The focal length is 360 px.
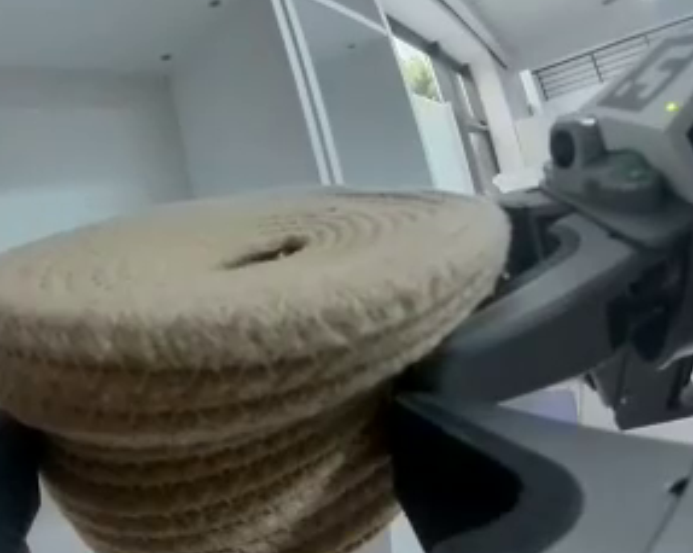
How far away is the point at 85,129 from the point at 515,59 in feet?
17.54

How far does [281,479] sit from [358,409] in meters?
0.02

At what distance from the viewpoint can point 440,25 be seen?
2.65 metres

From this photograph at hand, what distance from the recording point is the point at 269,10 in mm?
340

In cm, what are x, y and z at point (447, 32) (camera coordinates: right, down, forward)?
(98.8, -203.6, 283.2)

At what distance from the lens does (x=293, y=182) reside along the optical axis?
385 millimetres

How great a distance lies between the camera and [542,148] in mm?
3582

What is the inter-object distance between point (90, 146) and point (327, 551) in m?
0.49

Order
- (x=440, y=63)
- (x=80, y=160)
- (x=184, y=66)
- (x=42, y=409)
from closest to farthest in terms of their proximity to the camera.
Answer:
1. (x=42, y=409)
2. (x=80, y=160)
3. (x=184, y=66)
4. (x=440, y=63)

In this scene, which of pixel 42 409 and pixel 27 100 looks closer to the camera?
pixel 42 409

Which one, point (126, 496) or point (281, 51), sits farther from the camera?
point (281, 51)

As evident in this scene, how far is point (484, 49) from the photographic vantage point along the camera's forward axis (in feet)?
11.23

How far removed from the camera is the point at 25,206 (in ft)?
1.00

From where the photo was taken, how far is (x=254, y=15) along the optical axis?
350 millimetres

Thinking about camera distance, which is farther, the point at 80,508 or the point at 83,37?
the point at 83,37

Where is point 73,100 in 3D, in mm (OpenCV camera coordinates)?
(-345, -233, 349)

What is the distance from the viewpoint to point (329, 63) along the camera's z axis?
0.60m

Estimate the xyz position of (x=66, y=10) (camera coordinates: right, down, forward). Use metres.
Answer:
(-0.272, -0.280, 0.240)

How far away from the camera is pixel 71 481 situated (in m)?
0.06

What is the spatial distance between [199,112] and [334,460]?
0.49 metres

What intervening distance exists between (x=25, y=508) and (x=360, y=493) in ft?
0.26

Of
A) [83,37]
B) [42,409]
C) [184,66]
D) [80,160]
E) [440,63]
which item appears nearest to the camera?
[42,409]

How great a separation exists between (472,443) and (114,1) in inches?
17.85
